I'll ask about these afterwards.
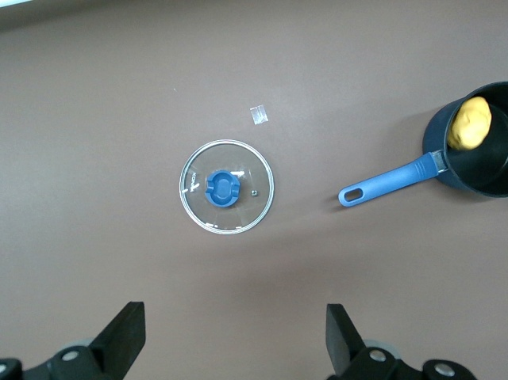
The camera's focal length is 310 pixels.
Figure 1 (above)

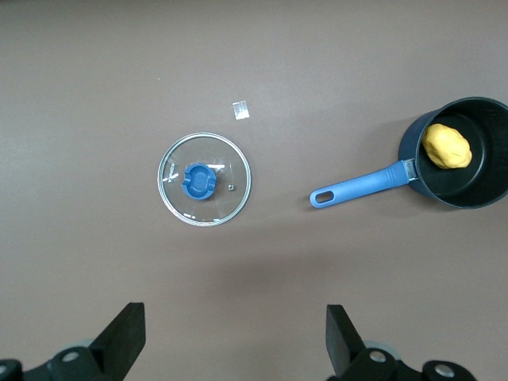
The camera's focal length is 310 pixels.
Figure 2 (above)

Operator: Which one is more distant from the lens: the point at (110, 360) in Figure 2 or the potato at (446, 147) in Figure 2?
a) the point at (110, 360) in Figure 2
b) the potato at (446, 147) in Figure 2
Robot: b) the potato at (446, 147) in Figure 2
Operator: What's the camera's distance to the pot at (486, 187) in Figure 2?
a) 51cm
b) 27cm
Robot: a) 51cm
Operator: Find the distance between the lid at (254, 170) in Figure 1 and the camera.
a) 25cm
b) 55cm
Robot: b) 55cm
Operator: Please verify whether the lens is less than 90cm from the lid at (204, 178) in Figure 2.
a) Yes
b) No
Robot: a) Yes
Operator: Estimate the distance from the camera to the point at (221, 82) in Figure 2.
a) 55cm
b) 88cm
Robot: a) 55cm
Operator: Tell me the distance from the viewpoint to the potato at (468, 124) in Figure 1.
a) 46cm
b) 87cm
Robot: a) 46cm
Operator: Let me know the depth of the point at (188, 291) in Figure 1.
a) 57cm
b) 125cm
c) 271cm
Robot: a) 57cm
